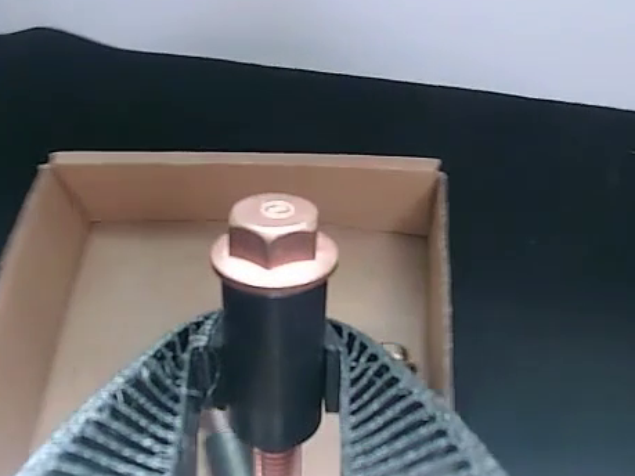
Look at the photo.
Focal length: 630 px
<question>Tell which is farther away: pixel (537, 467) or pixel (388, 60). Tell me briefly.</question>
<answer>That would be pixel (388, 60).</answer>
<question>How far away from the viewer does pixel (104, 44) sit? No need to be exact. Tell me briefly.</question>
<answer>Estimated at 353 millimetres.</answer>
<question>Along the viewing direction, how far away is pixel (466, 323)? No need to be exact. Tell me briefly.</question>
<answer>It's 258 millimetres away.</answer>
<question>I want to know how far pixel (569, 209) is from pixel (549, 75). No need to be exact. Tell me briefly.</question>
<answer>About 68 millimetres.</answer>
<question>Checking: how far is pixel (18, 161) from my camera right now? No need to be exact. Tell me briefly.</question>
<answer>Pixel (18, 161) sits about 317 millimetres away.</answer>
